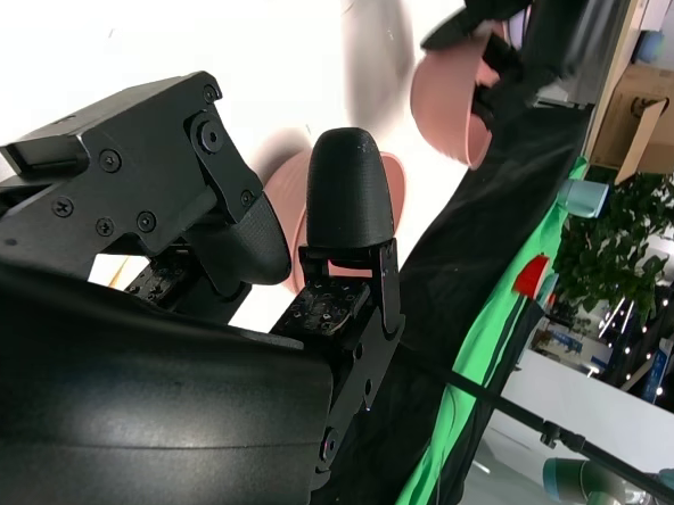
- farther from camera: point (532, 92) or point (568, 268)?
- Point (568, 268)
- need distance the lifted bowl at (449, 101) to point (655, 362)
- 477 centimeters
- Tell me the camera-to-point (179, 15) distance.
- 23 centimeters
